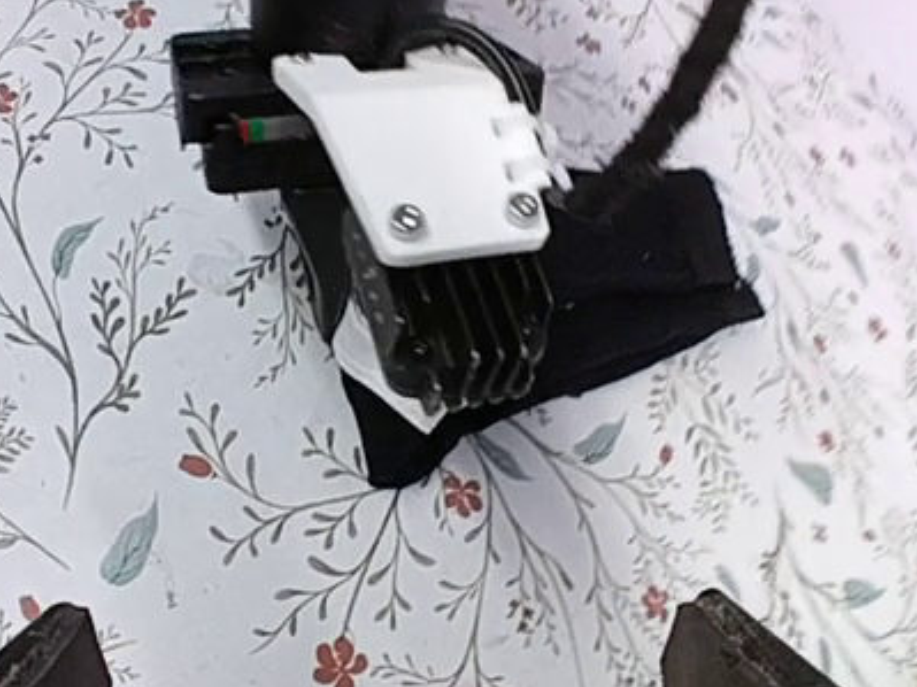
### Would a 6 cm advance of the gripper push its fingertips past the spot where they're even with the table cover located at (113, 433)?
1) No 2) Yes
1)

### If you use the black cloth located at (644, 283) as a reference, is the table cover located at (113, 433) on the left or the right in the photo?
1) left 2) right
1)

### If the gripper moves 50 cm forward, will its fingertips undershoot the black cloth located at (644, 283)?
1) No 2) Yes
1)

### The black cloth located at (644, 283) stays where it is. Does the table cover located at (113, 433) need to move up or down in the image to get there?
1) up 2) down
1)

